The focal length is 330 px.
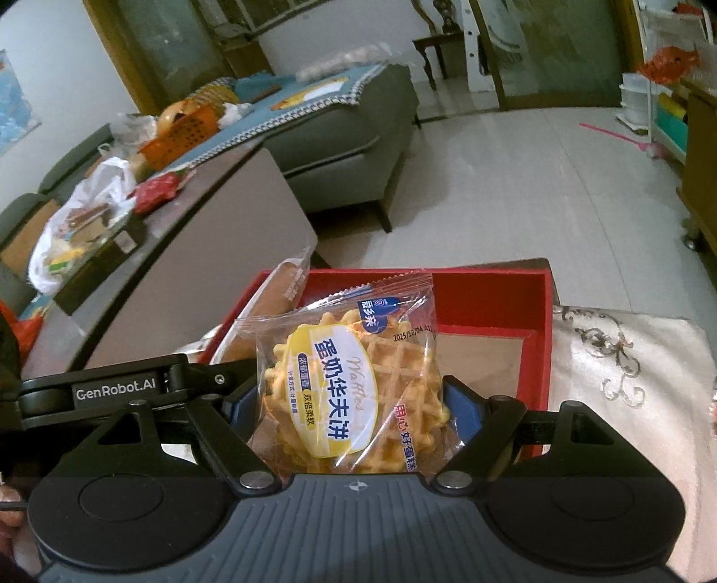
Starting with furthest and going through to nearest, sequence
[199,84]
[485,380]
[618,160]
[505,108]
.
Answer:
[199,84]
[505,108]
[618,160]
[485,380]

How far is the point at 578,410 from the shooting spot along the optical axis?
7.4 cm

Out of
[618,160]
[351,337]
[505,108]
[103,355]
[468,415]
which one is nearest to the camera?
[468,415]

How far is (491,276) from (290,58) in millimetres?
3274

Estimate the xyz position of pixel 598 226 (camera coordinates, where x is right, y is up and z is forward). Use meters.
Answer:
(0.592, 0.190, 0.649)

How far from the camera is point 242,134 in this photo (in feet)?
2.41

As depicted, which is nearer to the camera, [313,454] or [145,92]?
[313,454]

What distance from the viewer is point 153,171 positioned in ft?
3.18

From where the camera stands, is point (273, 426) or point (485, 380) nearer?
point (273, 426)

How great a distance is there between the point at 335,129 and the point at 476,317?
1.921ft

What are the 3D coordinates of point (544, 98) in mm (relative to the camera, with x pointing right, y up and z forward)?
(899, 987, 1203)

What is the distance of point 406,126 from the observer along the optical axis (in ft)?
3.49

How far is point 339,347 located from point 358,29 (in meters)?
3.07

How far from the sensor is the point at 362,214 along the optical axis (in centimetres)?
103.5

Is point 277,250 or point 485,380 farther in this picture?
point 277,250

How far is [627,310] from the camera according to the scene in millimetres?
492

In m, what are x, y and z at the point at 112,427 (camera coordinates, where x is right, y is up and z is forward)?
(-0.062, -0.031, 0.063)

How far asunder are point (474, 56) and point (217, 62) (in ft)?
5.09

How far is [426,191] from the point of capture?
40.00 inches

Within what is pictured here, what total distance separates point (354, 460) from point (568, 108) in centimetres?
174.2

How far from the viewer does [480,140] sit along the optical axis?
1156mm

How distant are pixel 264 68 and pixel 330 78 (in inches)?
93.44

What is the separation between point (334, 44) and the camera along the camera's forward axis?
89.79 inches
